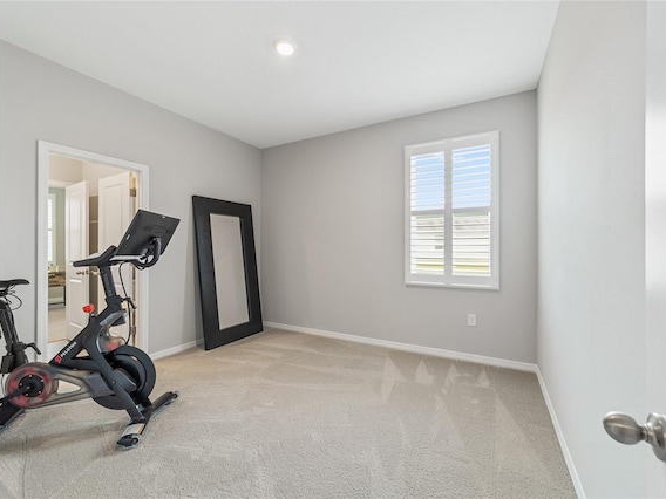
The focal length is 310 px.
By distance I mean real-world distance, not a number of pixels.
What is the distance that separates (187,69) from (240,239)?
2222 millimetres

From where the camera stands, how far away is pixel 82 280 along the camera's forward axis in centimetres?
409

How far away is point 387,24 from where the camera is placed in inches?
82.8

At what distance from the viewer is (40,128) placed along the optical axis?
2.59 m

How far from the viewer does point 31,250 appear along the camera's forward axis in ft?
8.32

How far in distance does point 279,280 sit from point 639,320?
4.14 metres

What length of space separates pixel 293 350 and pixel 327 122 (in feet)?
9.12

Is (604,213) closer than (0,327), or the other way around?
(604,213)

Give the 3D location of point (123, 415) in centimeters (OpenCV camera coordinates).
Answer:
(-155, 123, 235)

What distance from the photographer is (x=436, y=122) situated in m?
3.40

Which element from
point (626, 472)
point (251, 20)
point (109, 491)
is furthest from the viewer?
point (251, 20)

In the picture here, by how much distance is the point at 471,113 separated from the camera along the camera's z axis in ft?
10.5

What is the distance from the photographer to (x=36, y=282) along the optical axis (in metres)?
2.56

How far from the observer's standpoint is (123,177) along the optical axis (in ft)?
11.4

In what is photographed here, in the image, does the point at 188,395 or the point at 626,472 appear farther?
the point at 188,395

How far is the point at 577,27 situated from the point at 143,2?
2.49 metres

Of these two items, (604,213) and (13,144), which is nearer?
(604,213)

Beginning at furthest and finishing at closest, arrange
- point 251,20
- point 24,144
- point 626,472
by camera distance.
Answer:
point 24,144
point 251,20
point 626,472

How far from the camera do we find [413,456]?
1.80 metres

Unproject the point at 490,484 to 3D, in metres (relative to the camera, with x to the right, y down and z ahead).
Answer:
(0.82, 1.22, 1.57)

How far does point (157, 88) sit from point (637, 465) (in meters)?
4.01

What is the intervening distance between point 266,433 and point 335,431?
18.0 inches

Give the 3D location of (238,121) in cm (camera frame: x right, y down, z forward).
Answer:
(-113, -155, 377)
